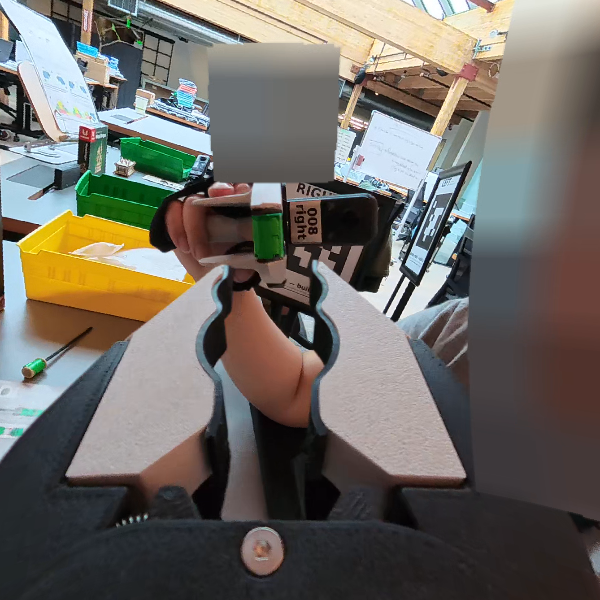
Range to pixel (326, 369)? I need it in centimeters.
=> 8.7 cm.
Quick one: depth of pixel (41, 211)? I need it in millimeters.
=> 855 mm.
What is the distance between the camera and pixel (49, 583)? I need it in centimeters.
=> 4.5 cm.
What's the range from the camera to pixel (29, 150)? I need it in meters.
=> 1.214 m.
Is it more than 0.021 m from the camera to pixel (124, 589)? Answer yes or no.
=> Yes.
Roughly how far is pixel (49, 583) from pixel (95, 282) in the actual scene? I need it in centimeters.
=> 62.3 cm.
